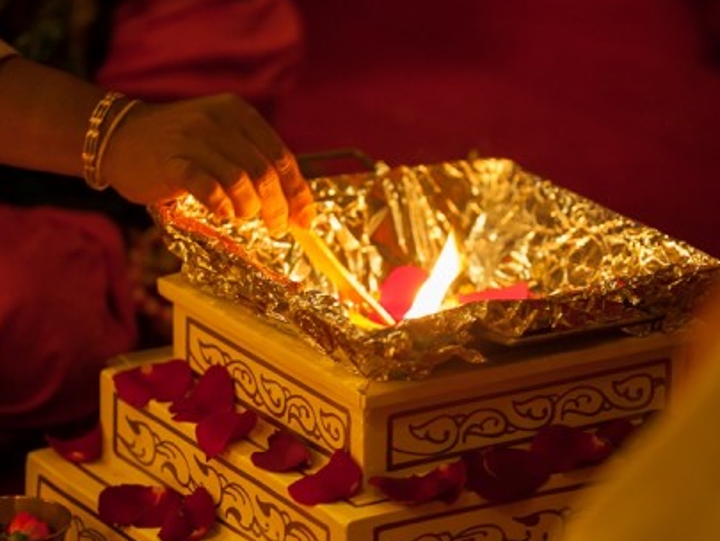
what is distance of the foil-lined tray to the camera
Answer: Approximately 1.81 m.
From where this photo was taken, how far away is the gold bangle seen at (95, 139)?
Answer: Approximately 1.72 m.
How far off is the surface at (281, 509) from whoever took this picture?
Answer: Approximately 1.60 m.
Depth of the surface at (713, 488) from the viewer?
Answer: Approximately 1.10 m.
